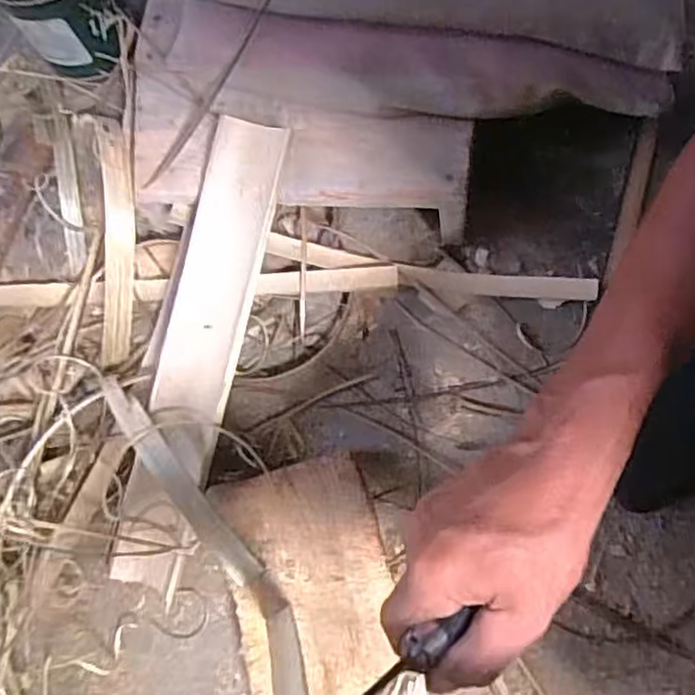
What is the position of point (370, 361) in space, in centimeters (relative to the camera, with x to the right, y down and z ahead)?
(2.0, 1.1, 55.8)

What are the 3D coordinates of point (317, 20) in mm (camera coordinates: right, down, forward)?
(-21, -230, 459)

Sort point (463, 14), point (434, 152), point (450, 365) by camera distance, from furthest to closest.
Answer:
point (450, 365) > point (434, 152) > point (463, 14)

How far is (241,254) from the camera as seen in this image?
0.52 meters

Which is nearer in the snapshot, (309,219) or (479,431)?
(479,431)

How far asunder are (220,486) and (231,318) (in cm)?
12.4

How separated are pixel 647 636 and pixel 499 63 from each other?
16.97 inches

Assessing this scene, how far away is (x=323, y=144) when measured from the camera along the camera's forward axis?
1.671 ft

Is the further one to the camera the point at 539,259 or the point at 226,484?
the point at 539,259

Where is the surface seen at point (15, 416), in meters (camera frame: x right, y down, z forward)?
(-0.267, 0.054, 0.580)

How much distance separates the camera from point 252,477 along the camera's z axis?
0.51m

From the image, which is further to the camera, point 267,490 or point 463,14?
point 267,490

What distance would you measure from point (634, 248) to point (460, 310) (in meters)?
0.23

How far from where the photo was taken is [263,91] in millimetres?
508

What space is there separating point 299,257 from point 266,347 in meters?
0.08

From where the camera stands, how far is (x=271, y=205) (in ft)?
1.67

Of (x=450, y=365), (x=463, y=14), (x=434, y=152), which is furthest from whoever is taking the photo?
(x=450, y=365)

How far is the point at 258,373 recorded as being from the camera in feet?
1.87

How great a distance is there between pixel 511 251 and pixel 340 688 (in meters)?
0.36

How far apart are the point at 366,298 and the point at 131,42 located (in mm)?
276

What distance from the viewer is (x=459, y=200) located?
0.50 meters

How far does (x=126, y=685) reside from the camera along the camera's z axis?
0.52 m

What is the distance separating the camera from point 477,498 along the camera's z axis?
0.31 meters
